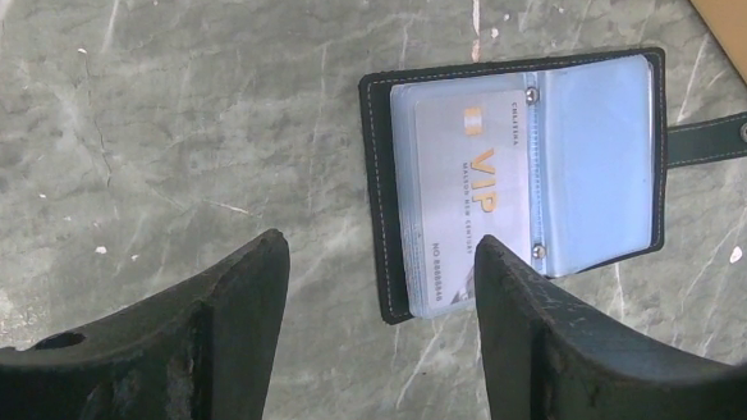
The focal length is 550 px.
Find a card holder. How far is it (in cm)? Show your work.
Position in the image: (597, 169)
Edge pixels: (563, 58), (583, 270)
Size in pixels = sqrt((583 - 563)^2 + (270 - 58)^2) = 213 px
Physical size: about 10.0 cm
Depth = focal length * physical size / size in pixels = 550 * 10.0 / 213 = 25.8 cm
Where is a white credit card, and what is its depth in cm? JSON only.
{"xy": [473, 124], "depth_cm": 22.6}
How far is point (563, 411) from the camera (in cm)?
6.8
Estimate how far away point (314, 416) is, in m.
0.23
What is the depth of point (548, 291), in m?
0.10
